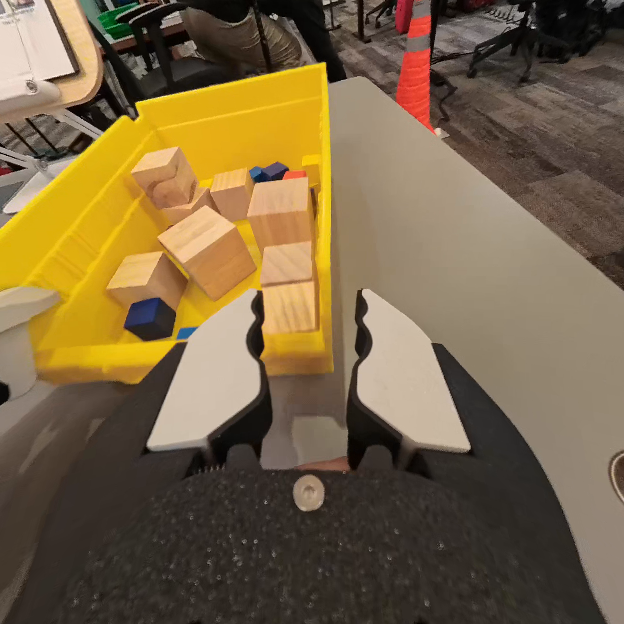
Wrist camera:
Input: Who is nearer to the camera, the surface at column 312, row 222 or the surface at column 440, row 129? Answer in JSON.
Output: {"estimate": "surface at column 312, row 222"}
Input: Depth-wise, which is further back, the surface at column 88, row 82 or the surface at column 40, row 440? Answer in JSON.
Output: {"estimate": "surface at column 88, row 82"}
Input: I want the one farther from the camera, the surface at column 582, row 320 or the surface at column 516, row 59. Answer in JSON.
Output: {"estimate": "surface at column 516, row 59"}
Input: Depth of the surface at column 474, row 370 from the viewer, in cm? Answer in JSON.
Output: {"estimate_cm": 17.0}
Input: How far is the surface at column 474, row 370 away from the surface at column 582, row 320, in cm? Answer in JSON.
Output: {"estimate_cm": 8.3}
